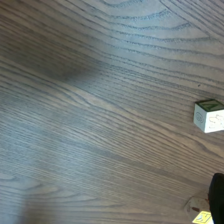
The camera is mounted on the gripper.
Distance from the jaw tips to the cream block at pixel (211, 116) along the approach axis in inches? 6 inches
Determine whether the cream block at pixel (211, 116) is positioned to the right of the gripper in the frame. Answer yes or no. yes
